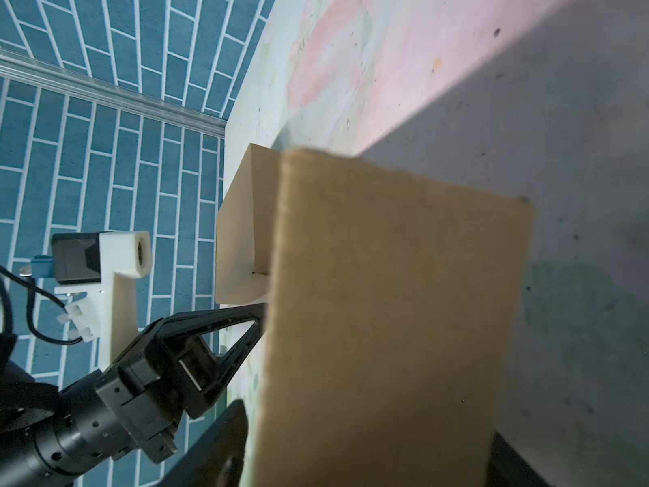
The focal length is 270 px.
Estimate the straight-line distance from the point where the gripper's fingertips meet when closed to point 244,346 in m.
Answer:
0.148

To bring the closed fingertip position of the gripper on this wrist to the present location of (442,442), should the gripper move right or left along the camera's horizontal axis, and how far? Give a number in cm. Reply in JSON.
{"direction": "right", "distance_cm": 2.0}

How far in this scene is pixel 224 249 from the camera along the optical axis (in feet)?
1.341

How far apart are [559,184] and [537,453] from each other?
95mm

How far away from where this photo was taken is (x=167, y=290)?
0.633m

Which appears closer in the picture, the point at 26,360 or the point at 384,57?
the point at 384,57

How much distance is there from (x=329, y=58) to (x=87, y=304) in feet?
0.889

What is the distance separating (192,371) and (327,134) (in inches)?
8.37

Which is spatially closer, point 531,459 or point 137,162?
point 531,459

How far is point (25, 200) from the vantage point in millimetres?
551

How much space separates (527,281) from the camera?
103 mm

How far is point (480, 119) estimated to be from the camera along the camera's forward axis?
12.7 centimetres

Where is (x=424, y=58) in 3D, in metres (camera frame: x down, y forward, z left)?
(-0.101, 0.161, -0.060)

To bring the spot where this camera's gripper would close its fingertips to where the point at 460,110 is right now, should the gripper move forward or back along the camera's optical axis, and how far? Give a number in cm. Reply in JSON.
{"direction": "forward", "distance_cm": 4.5}

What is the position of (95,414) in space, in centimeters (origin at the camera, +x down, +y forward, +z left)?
(10.4, 18.6, 14.8)

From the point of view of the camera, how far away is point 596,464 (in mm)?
80

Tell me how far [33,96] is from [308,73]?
2.047 feet

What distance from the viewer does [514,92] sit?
115mm

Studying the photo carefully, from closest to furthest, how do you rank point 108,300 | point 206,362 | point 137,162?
point 108,300 < point 206,362 < point 137,162

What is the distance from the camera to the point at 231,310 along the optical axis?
226 millimetres

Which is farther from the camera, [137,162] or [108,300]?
[137,162]

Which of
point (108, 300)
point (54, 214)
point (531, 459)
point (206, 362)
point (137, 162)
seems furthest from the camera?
point (137, 162)

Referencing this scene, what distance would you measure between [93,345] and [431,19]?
0.705m

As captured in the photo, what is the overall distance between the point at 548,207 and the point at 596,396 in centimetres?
6.3

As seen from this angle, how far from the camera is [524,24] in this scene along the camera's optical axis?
11.4 centimetres

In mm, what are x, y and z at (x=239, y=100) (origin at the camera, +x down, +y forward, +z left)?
(-275, 593, 173)

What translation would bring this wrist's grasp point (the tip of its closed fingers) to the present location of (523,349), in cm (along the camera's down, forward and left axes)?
(-1.5, 1.0, -7.3)
